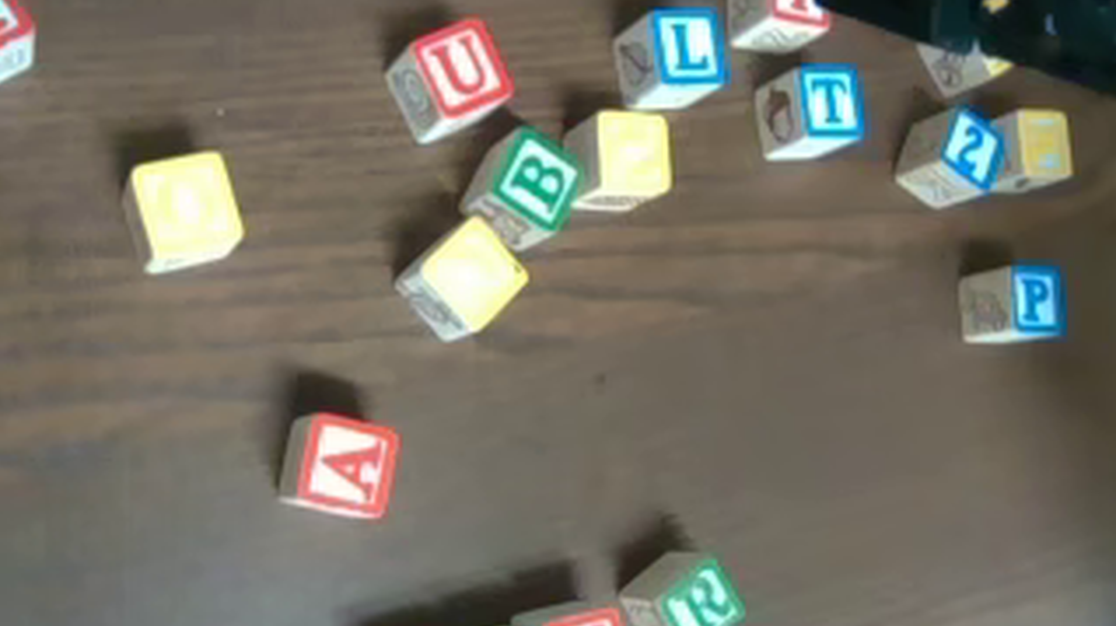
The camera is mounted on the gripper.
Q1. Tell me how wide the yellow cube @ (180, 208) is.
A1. 34 mm

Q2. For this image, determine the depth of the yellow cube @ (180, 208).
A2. 359 mm

